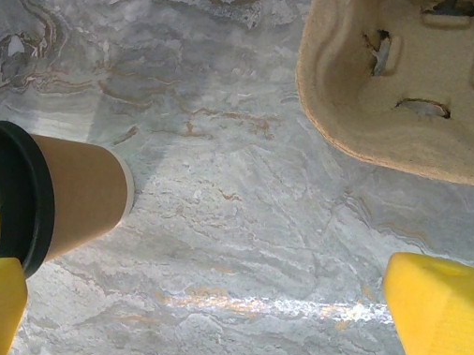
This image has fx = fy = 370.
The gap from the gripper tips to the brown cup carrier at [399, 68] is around 0.141 meters.
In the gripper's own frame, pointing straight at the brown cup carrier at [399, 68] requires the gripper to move up.
